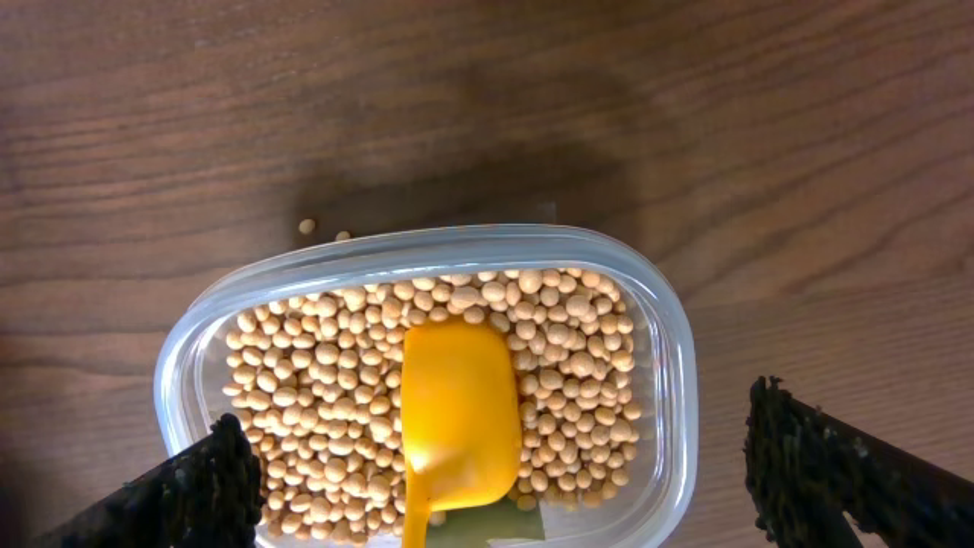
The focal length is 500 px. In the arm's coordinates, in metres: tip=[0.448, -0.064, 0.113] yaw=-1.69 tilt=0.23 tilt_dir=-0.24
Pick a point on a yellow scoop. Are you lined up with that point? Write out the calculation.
Yellow scoop: at (461, 420)
Where the gripper would land: (477, 342)
Offset right in the picture ≈ -0.005 m
Offset up in the picture ≈ -0.023 m
Picture right, in the arm's axes = (cos(yaw), sin(yaw)) = (cos(-1.69), sin(-1.69)) = (-0.119, -0.993)
Picture up, in the arm's axes = (-sin(yaw), cos(yaw)) = (0.993, -0.119)
Move = offset right × picture right + offset up × picture up = -0.005 × (-0.119, -0.993) + (-0.023) × (0.993, -0.119) = (-0.022, 0.008) m
New position = tip + move = (0.448, -0.064) + (-0.022, 0.008) = (0.426, -0.056) m
Length of the move = √((-0.022)² + 0.008²) = 0.023 m
Lined up (within 0.02 m)? 0.023 ≥ 0.02, so no
